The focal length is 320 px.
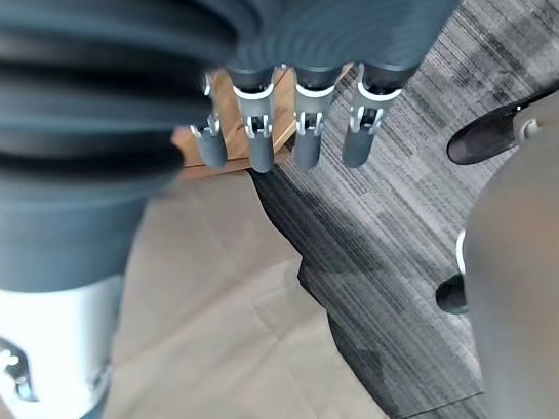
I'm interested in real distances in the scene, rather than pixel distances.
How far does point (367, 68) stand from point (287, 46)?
0.107 ft

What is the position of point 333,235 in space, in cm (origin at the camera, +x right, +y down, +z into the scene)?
(11.8, 5.6, 70.4)

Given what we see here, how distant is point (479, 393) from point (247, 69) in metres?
0.80

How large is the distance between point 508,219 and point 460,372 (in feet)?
1.99

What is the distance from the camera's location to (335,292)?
0.72 m

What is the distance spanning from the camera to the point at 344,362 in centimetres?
54.2

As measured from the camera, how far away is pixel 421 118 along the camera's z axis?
23.54 inches

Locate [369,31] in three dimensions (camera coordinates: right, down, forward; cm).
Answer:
(1.9, -3.8, 7.1)

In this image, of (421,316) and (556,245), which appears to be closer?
(556,245)

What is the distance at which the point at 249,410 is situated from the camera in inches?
15.48

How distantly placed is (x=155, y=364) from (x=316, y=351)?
251 mm

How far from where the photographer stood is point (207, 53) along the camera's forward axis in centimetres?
5.5

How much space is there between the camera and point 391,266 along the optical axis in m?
0.67

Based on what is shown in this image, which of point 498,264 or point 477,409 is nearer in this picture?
point 498,264

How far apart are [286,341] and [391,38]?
47.1 centimetres

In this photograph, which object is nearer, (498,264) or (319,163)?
(498,264)

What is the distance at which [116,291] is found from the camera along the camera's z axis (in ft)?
0.22

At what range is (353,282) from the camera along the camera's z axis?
70.5 cm

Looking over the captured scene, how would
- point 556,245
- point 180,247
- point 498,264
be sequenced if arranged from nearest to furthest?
point 556,245
point 498,264
point 180,247

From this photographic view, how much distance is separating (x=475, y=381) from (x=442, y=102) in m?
0.54

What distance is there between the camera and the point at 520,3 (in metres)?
0.51

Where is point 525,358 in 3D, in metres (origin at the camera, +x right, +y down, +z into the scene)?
(0.110, 0.067, 0.146)

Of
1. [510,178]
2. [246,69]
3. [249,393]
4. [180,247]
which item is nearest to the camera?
[246,69]
